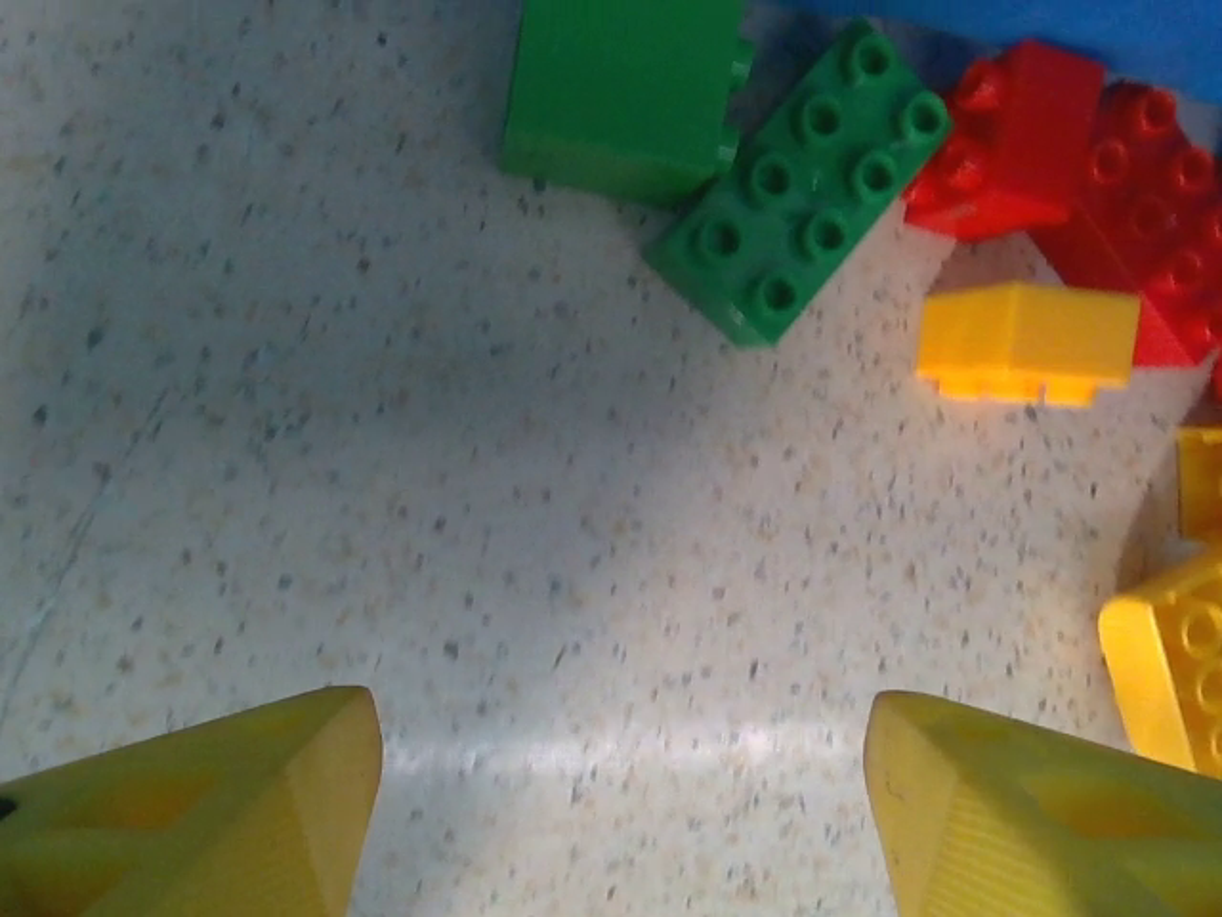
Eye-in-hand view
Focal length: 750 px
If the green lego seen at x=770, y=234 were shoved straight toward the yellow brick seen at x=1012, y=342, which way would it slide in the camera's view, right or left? right
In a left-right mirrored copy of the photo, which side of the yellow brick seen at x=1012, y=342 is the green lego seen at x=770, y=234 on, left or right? right
